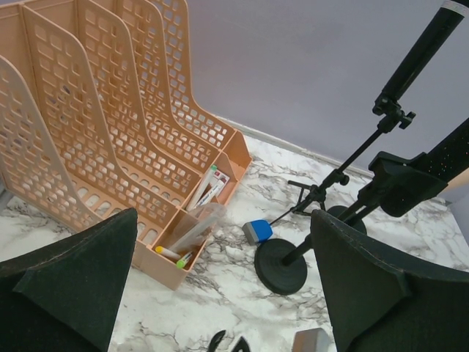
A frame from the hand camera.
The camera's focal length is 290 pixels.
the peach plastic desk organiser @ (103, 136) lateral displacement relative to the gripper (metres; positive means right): -0.181
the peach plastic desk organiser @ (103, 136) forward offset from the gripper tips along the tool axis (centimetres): 22.5
